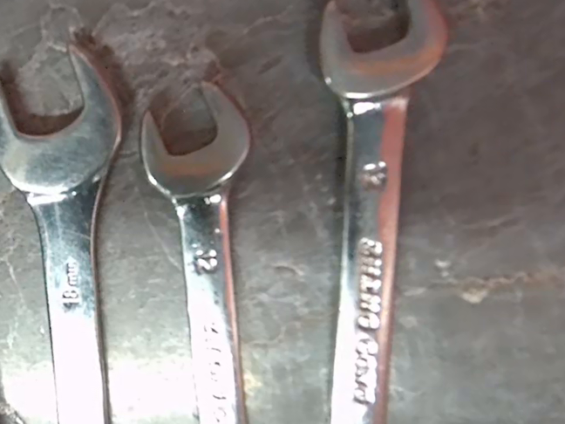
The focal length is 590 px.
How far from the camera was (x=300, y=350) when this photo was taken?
0.17m

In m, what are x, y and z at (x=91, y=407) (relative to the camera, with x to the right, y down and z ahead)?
(-0.053, 0.052, 0.159)

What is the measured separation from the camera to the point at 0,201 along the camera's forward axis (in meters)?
0.15

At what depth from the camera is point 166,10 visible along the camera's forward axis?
0.14m

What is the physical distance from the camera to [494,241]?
0.17 meters

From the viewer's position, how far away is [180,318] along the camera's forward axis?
0.16 meters

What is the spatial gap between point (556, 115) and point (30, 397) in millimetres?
147

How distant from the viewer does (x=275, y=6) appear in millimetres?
149

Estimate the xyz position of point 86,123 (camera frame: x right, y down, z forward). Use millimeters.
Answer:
(-49, -21, 144)

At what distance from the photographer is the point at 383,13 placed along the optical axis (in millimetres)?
153

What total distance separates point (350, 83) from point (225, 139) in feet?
0.10

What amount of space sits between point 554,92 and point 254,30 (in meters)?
0.07

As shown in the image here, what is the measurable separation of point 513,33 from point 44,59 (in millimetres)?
108

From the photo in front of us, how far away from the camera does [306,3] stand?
15.0 centimetres

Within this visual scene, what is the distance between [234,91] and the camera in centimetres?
15.2

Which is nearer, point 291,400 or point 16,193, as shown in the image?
point 16,193

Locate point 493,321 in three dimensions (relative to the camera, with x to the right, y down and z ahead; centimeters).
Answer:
(4.8, 2.6, 17.2)

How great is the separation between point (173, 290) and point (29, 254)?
41 mm
